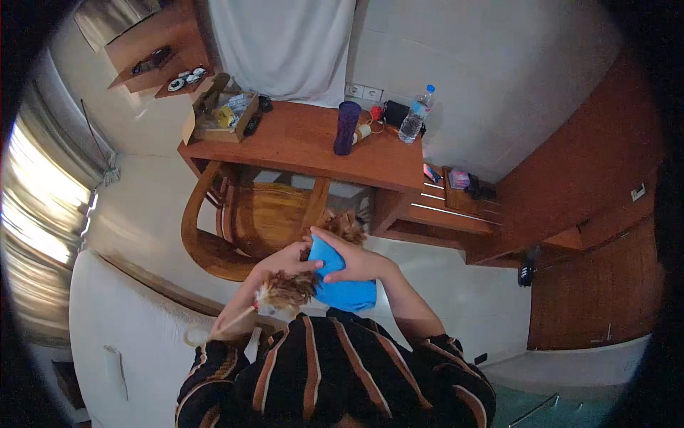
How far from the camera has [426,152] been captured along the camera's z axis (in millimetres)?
1181

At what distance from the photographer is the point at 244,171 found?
1119mm

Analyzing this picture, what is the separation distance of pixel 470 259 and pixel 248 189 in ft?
4.995

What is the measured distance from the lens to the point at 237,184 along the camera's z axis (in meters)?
1.088

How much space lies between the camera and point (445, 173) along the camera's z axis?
1200mm

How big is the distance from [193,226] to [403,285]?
2.381 feet

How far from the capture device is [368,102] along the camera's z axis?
91.6 cm

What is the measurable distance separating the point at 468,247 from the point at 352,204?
862 mm

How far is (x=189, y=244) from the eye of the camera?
63.0 centimetres

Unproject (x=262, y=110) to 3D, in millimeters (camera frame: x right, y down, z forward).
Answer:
(-353, -486, 907)

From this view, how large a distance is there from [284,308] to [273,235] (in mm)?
744

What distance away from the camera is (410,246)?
1436 mm

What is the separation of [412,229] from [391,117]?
0.636 meters

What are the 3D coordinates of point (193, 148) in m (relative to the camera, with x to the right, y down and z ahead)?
(-0.688, -0.308, 0.844)

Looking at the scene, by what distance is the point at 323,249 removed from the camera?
1.351 ft

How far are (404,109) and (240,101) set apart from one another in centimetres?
76.2

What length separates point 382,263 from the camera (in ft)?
1.338

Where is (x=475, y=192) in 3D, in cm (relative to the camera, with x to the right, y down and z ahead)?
(86.9, -13.3, 118.3)
